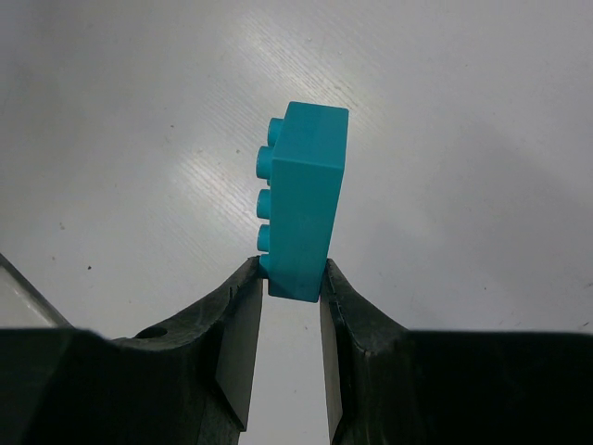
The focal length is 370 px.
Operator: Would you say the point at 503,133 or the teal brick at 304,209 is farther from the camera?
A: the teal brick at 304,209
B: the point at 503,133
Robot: B: the point at 503,133
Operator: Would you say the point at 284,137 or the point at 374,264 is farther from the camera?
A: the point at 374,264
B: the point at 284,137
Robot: A: the point at 374,264
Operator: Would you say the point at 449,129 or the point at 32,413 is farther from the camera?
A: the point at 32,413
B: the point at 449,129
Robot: B: the point at 449,129
